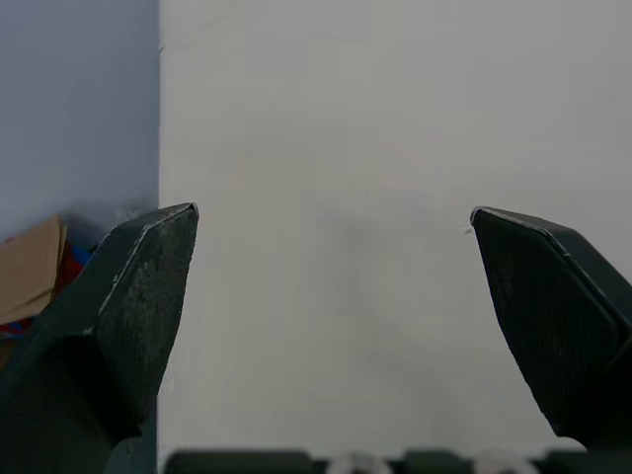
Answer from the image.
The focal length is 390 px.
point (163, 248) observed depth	0.076 metres
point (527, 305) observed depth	0.076 metres
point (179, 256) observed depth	0.085 metres
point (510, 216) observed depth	0.086 metres
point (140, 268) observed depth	0.066 metres
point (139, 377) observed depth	0.065 metres
